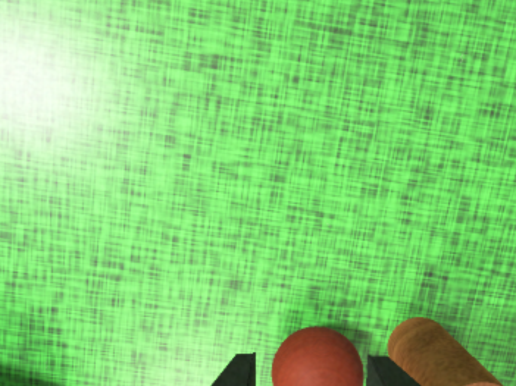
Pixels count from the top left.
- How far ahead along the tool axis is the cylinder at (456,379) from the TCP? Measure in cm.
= 7
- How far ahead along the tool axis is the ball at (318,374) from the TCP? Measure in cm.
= 10
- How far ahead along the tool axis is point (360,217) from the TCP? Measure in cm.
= 15
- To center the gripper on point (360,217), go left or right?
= right
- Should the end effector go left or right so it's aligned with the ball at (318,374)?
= right
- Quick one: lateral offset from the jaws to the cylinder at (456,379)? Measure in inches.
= 3 to the right
